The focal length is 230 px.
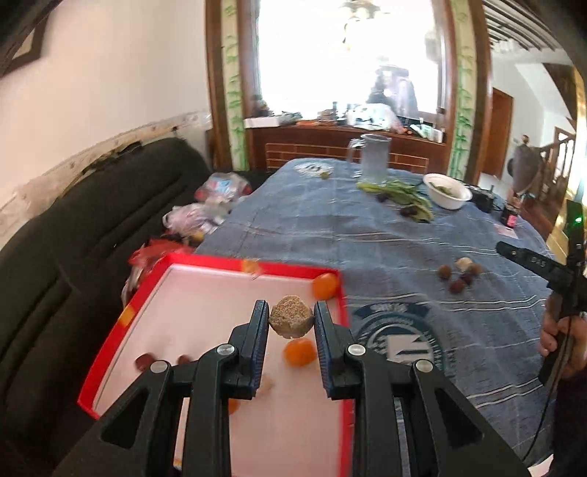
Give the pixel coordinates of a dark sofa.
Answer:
(73, 257)

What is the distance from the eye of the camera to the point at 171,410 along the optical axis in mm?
52

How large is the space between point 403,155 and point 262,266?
1148 mm

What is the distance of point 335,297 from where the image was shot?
0.925 feet

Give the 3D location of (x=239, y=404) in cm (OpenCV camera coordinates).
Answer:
(-4.7, 14.4, 16.9)

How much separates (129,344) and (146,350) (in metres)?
0.028

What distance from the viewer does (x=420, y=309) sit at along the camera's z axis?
0.256 m

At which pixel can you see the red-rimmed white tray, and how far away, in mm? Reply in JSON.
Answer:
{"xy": [332, 270], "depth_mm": 295}

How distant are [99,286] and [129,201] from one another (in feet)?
1.286

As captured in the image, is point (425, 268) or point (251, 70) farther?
point (251, 70)

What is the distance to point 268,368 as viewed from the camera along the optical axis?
204 mm

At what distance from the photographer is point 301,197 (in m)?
0.538

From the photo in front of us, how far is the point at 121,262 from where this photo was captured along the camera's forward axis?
2.278 feet

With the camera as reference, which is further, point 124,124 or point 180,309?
point 124,124

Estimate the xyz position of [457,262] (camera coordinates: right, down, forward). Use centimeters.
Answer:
(29.2, 2.5, 31.8)

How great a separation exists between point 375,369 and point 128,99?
1447 millimetres

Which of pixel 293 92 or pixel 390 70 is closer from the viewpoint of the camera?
pixel 390 70

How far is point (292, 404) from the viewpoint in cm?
17.3

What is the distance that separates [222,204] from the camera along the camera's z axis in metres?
0.981
